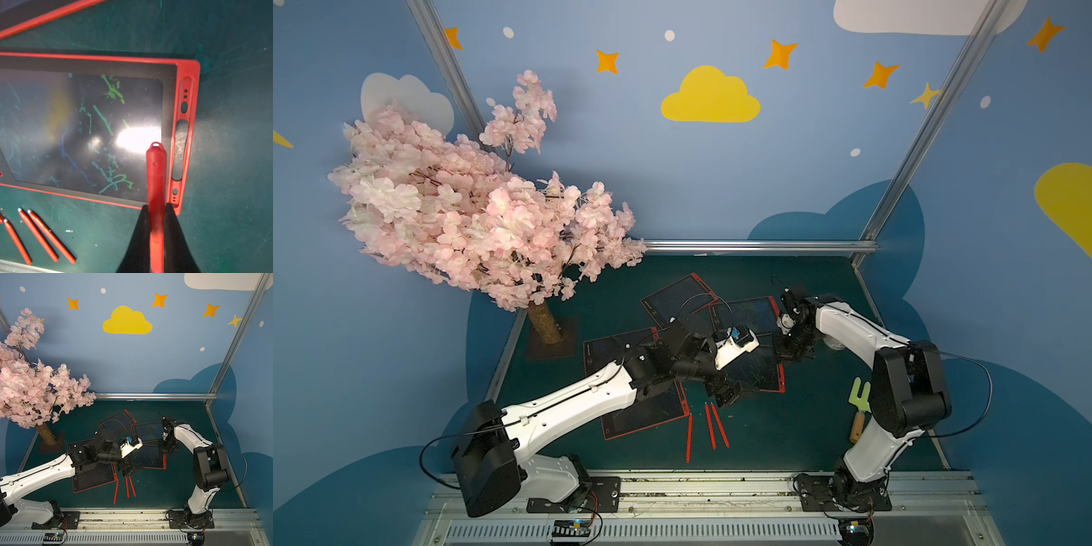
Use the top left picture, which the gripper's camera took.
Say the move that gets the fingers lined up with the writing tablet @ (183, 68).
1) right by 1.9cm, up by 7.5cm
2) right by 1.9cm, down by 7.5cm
1

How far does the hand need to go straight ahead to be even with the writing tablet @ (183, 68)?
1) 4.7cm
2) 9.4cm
1

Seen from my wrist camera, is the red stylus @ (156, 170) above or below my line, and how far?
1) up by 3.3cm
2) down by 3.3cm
1

